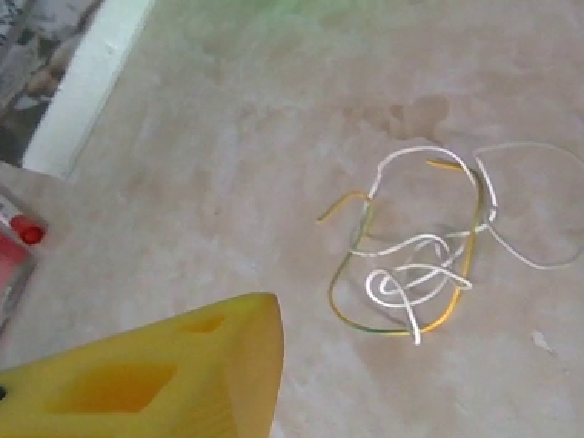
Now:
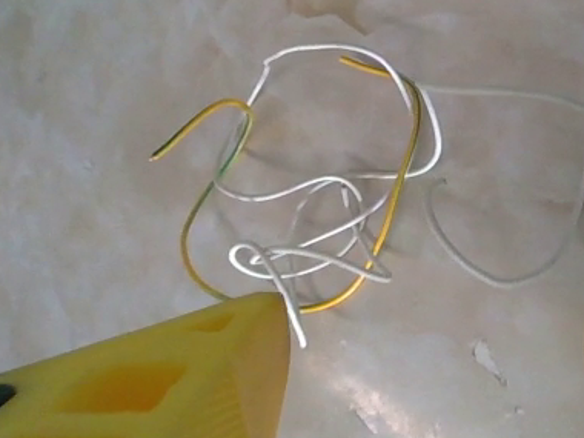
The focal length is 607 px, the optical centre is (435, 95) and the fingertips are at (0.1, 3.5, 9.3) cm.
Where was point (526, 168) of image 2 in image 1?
[553, 211]
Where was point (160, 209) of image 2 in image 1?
[309, 286]
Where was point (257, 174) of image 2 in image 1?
[377, 246]
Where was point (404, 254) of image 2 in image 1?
[480, 282]
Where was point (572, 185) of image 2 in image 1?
[582, 217]
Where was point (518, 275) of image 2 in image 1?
[555, 281]
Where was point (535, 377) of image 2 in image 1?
[574, 347]
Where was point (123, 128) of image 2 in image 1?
[279, 236]
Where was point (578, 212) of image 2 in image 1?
out of view
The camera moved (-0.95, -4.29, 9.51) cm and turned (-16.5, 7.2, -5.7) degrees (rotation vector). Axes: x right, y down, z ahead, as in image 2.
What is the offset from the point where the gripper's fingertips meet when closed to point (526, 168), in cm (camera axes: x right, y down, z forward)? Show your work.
In image 1: (553, 211)
Lens distortion: small
With the camera's turn undone = (553, 211) rotated by (16.5, -7.2, 5.7) degrees = (471, 41)
Disparity in y = 41 − 168 = -127 px
Pixels from centre = 41 − 95 = -54 px
Depth = (focal length × move down − pixels from centre × move ahead) / disparity = (607 × (-4.29) − (-54) × 9.51) / (-127) = (-2604.03 − (-513.54)) / (-127) = -2090.49 / (-127) = 16.5 cm
Right of the camera = (x − centre x) × depth / focal length = (526 − 435) × 16.5 / 607 = 2.5 cm
Down from the camera = (y − centre y) × depth / focal length = (168 − 95) × 16.5 / 607 = 2.0 cm
From the fingertips = (right, down, depth) − fingertips = (2.5, 2.0, 16.5) − (0.1, 3.5, 9.3) = (2.4, -1.5, 7.2) cm
Between the fingers? no
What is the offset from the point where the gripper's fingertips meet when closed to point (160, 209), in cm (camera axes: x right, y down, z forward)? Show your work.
In image 1: (309, 286)
Lens distortion: small
With the camera's turn undone = (309, 286) rotated by (16.5, -7.2, 5.7) degrees = (224, 92)
Disparity in y = 92 − 209 = -117 px
Pixels from centre = 92 − 95 = -3 px
Depth = (focal length × move down − pixels from centre × move ahead) / disparity = (607 × (-4.29) − (-3) × 9.51) / (-117) = (-2604.03 − (-28.53)) / (-117) = -2575.5 / (-117) = 22.0 cm
Right of the camera = (x − centre x) × depth / focal length = (160 − 435) × 22.0 / 607 = -10.0 cm
Down from the camera = (y − centre y) × depth / focal length = (209 − 95) × 22.0 / 607 = 4.1 cm
From the fingertips = (right, down, depth) − fingertips = (-10.0, 4.1, 22.0) − (0.1, 3.5, 9.3) = (-10.1, 0.6, 12.7) cm
Between the fingers? no
